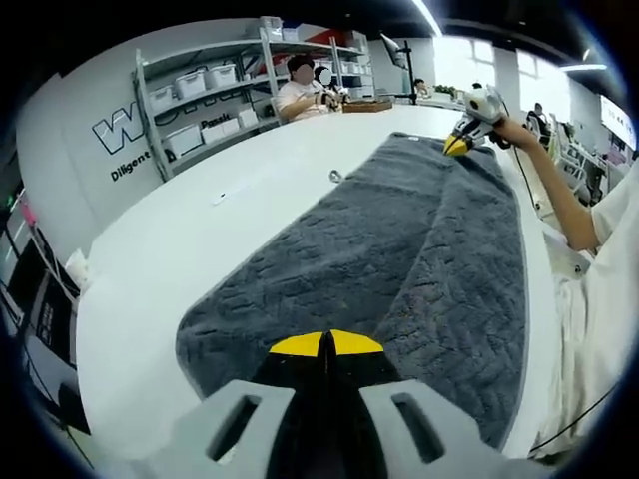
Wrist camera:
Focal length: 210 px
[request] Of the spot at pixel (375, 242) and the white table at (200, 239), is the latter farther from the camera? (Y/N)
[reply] Y
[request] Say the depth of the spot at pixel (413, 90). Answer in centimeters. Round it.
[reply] 163 cm
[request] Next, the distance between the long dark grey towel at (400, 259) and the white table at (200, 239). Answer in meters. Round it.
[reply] 0.29 m
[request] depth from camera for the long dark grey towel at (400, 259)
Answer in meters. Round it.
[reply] 0.20 m
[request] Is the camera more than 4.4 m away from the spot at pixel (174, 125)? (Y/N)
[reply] N
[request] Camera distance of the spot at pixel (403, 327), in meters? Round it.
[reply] 0.15 m
